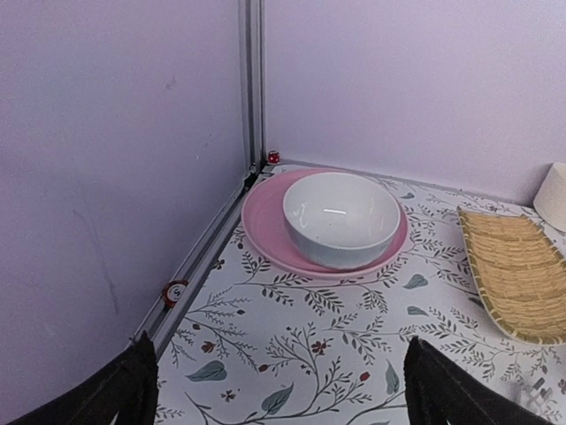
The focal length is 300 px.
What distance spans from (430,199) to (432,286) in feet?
0.568

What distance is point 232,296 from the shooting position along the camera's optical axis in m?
0.288

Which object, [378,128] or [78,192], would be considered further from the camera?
[378,128]

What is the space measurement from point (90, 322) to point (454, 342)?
0.339m

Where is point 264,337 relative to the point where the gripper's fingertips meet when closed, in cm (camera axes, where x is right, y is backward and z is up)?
(-1.4, -15.7, -6.3)

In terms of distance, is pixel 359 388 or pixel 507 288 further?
pixel 507 288

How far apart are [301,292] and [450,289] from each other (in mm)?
165

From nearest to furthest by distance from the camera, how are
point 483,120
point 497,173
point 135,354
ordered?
1. point 135,354
2. point 483,120
3. point 497,173

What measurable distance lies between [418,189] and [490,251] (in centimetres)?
16.1

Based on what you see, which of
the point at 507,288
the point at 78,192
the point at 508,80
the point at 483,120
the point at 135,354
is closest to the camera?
the point at 135,354

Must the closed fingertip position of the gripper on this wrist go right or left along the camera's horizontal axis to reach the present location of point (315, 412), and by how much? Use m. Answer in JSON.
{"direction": "right", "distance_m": 0.027}

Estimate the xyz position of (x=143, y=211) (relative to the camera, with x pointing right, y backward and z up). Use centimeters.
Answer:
(-13.9, -28.7, -0.3)

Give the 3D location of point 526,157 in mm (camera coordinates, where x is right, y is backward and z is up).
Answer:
(420, -391, 87)

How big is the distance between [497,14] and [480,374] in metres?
0.455

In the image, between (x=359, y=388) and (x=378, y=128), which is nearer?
(x=359, y=388)

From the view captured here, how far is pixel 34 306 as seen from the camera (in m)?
0.165

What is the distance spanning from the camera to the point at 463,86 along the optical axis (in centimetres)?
37.2

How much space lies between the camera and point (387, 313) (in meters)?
0.267

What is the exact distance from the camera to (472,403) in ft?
0.171

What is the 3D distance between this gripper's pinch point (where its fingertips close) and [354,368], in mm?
166

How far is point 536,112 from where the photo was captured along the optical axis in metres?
0.346

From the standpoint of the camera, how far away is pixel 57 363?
184 millimetres

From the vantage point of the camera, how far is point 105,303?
24.5cm

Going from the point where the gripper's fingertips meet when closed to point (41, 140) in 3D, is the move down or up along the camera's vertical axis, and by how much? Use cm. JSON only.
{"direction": "up", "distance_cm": 9.8}

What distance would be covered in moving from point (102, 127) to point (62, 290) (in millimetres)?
137

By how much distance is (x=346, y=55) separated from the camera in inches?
15.96

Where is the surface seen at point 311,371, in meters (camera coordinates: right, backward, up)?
(0.026, -0.224, -0.135)
